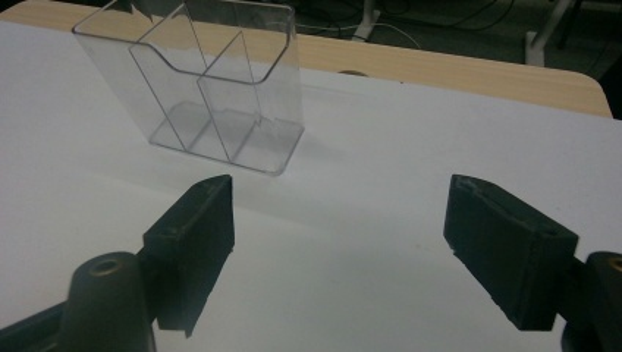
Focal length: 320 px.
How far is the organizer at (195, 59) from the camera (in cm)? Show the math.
Real span: about 13.2 cm
Opposite edges: (112, 87), (299, 87)
Span in pixels = 299 - 112 = 187 px
Depth = focal length * real span / span in pixels = 320 * 13.2 / 187 = 22.6 cm
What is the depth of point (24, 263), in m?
0.213
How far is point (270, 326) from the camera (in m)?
0.183
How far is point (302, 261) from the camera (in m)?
0.205
